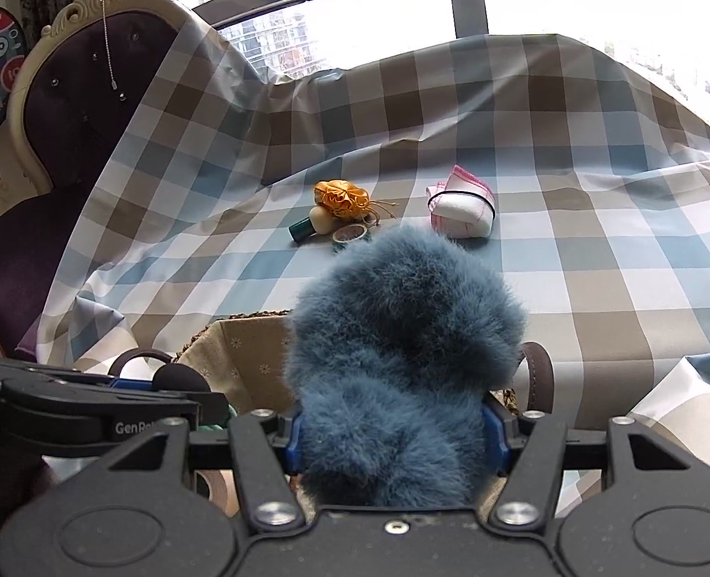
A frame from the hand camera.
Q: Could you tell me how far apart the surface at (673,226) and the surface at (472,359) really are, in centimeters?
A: 45.0 cm
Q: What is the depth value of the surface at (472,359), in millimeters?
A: 114 mm
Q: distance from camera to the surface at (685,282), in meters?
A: 0.316 m
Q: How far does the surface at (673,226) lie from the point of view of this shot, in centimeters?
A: 38.5 cm
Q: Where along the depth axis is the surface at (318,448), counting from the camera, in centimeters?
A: 10.0 cm
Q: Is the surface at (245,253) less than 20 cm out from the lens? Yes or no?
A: no
